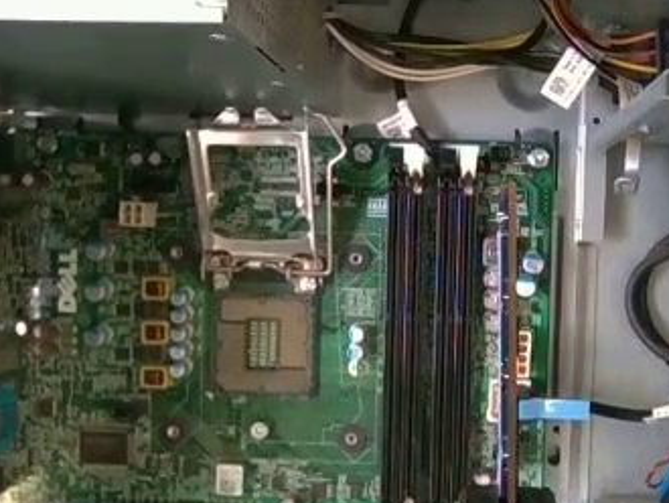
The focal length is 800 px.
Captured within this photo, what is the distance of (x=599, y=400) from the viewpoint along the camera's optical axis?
0.329m

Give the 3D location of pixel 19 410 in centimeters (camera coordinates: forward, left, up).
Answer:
(35.8, 13.1, -6.7)

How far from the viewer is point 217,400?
34.3 cm

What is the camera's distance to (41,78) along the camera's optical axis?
0.281 m

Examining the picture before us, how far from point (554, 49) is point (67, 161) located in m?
0.206

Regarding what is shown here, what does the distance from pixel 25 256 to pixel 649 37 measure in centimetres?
26.8

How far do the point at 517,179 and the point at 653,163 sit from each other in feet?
0.193

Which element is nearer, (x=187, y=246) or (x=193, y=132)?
(x=193, y=132)

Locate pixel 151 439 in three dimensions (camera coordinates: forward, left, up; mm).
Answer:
(348, 75, -79)

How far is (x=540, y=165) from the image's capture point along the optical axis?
31.9 cm

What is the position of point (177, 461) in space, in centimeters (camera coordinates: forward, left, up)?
(34.7, 6.4, -8.8)

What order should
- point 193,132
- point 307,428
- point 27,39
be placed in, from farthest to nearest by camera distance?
1. point 307,428
2. point 193,132
3. point 27,39

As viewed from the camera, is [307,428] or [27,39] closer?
[27,39]

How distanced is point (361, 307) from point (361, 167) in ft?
0.188

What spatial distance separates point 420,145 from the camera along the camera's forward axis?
1.049ft

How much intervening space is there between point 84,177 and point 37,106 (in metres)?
0.033

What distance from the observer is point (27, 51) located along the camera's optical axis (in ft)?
0.780

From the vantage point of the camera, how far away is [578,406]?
305mm

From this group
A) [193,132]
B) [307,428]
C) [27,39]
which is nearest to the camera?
[27,39]

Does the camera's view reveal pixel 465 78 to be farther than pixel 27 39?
Yes

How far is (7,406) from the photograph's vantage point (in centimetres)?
35.4

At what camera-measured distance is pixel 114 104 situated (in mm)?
331

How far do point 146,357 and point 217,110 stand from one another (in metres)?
0.107
